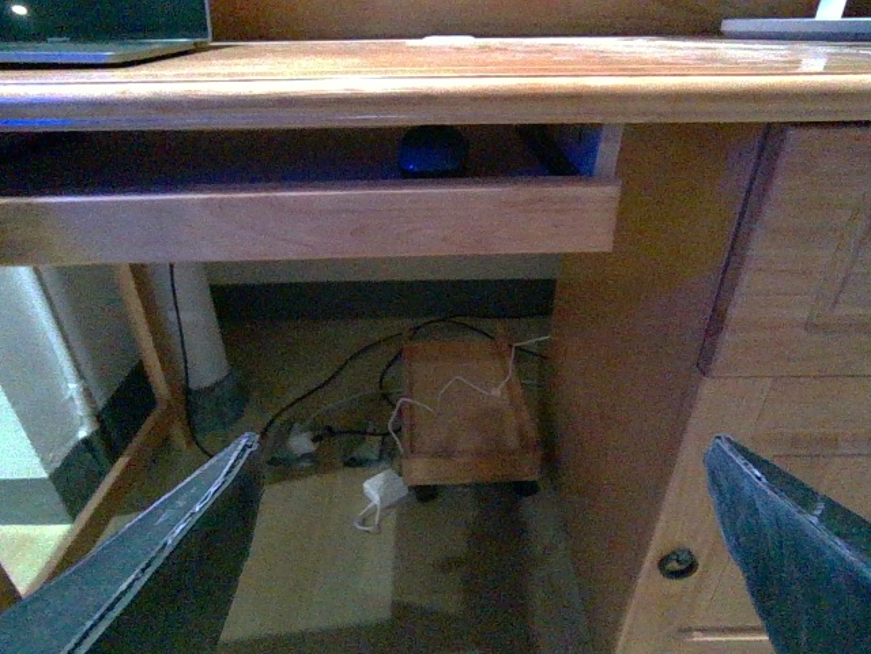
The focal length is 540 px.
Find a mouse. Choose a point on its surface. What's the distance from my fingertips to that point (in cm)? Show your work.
Where the fingertips would meet: pixel (478, 455), depth ≈ 10.0 cm
Mouse: pixel (433, 151), depth ≈ 35.2 cm
Forward = object depth − fingertip depth = 35.2 − 10.0 = 25.2 cm
Right of the fingertips ≈ -0.9 cm
Down from the fingertips ≈ -14.1 cm
Distance = √(forward² + right² + down²) = √(25.2² + (-0.9)² + (-14.1)²) = 28.9 cm
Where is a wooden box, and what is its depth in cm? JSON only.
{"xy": [466, 410], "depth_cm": 109.8}
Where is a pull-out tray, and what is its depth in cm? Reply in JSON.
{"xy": [315, 220], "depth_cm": 34.3}
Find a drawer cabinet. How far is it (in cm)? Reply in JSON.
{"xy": [776, 342], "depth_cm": 41.6}
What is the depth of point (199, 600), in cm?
7.9
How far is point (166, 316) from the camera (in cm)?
105.8
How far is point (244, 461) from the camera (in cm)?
9.1
